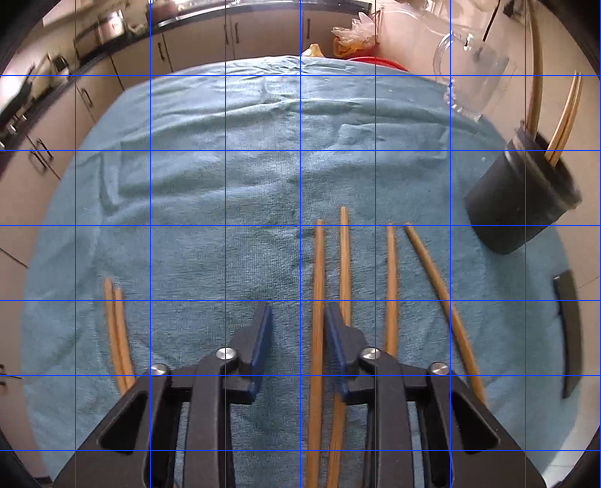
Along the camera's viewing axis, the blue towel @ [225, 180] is 16.8 centimeters out.
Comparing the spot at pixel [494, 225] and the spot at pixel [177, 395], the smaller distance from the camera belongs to the spot at pixel [177, 395].
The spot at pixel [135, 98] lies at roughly 24.6 centimeters from the camera.
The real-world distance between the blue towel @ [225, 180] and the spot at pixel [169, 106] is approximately 18.2 centimeters.
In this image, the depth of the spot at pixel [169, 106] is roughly 22.3 centimeters.
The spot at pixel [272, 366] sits 11.5 centimeters from the camera.
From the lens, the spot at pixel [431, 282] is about 14.0 centimeters away.
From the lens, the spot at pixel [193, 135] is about 19.2 centimeters away.
